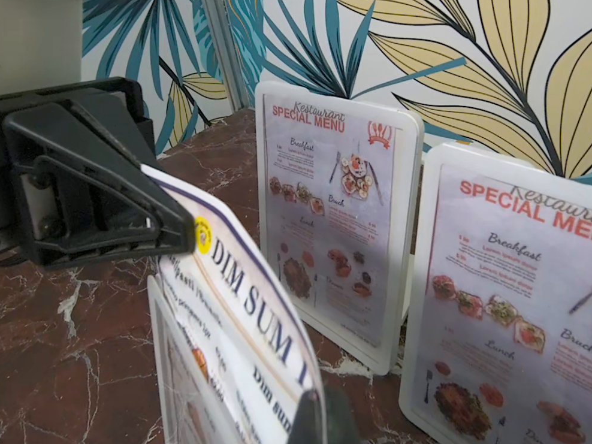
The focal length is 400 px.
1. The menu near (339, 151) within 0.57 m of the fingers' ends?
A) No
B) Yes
B) Yes
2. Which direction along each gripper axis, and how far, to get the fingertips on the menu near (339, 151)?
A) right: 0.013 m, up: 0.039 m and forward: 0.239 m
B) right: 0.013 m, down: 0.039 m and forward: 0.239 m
B) right: 0.013 m, down: 0.039 m and forward: 0.239 m
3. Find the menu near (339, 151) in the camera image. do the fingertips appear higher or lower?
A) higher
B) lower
B) lower
